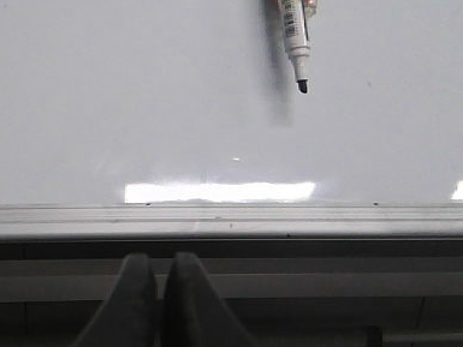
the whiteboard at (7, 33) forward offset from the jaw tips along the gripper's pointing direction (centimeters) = 25
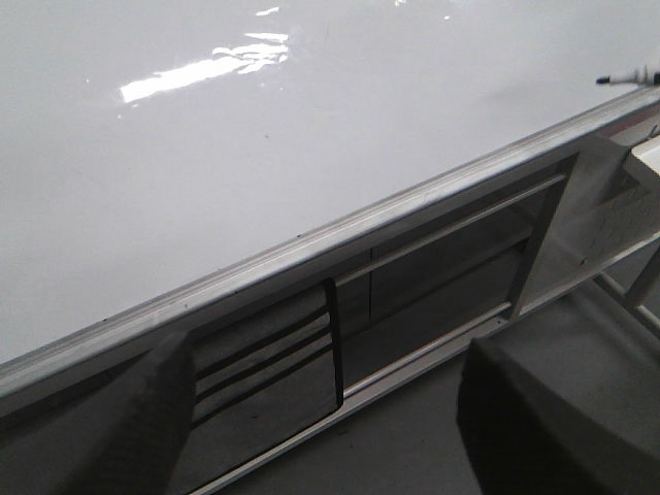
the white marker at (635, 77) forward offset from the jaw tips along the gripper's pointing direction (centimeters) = 22
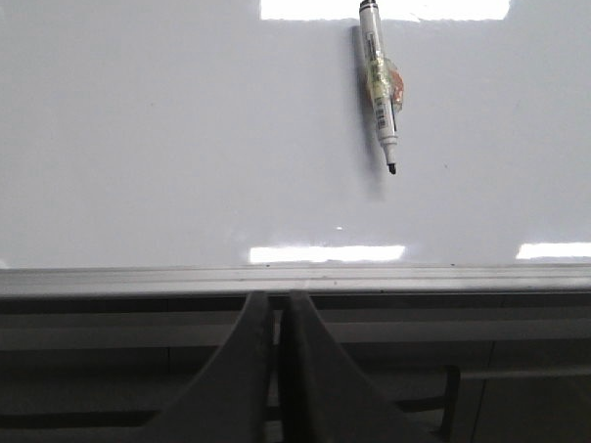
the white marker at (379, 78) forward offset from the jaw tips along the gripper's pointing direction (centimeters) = 26
